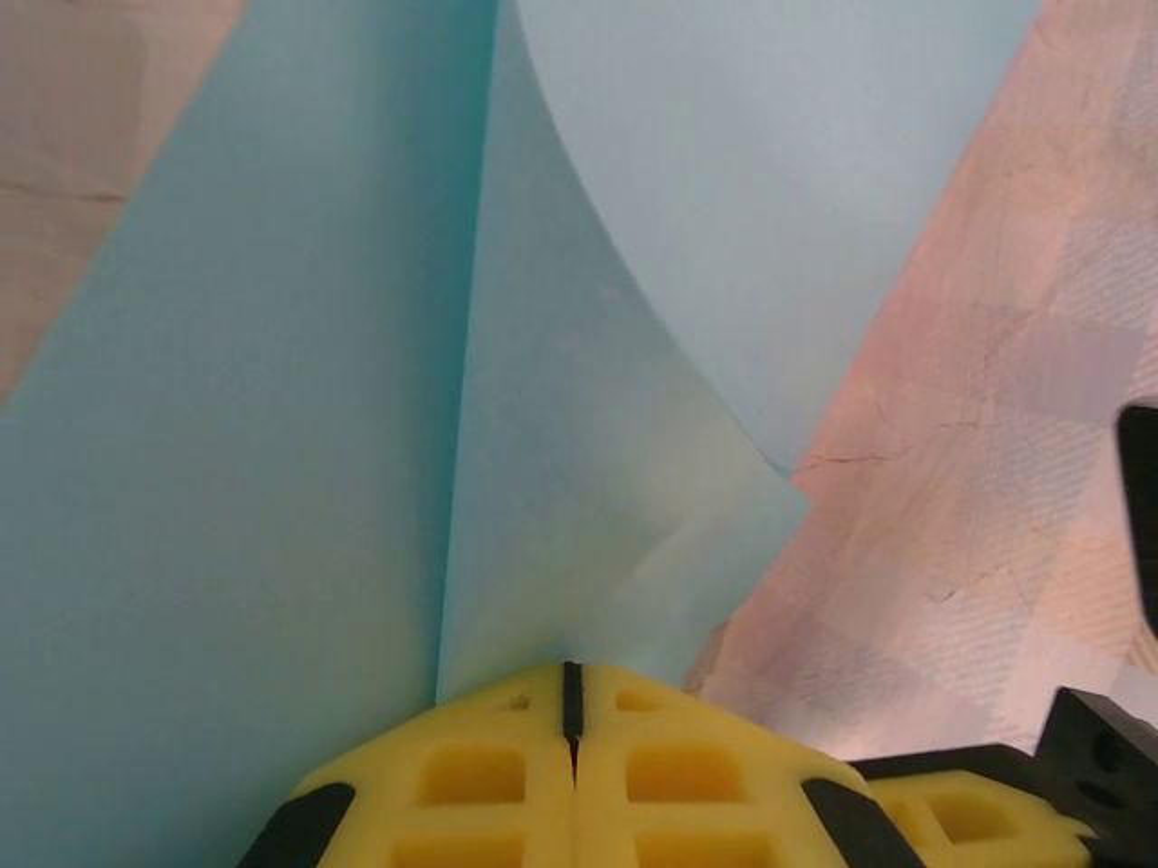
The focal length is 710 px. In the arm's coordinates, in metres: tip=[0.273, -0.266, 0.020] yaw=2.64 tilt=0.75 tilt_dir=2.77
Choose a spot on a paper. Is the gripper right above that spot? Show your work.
Paper: pixel (272, 451)
Spot straight below the gripper: (558, 692)
Error right in the picture ≈ -0.032 m
Error up in the picture ≈ 0.043 m
Picture right, in the arm's axes = (cos(yaw), sin(yaw)) = (cos(2.64), sin(2.64)) = (-0.877, 0.481)
Picture up, in the arm's axes = (-sin(yaw), cos(yaw)) = (-0.481, -0.877)
Move = error right * picture right + error up * picture up = -0.032 * (-0.877, 0.481) + 0.043 * (-0.481, -0.877) = (0.007, -0.053) m
Goal = tip + move = (0.273, -0.266) + (0.007, -0.053) = (0.280, -0.319) m
Distance to move = sqrt(0.007^2 + (-0.053)^2) = 0.053 m
Lined up (within 0.02 m)? 0.053 >= 0.02, so no
